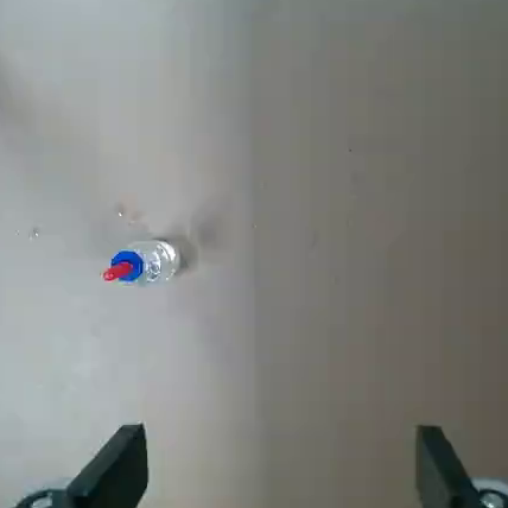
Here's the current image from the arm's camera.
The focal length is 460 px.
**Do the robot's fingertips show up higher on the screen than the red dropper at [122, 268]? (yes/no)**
No.

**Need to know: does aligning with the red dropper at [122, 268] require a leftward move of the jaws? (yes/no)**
Yes.

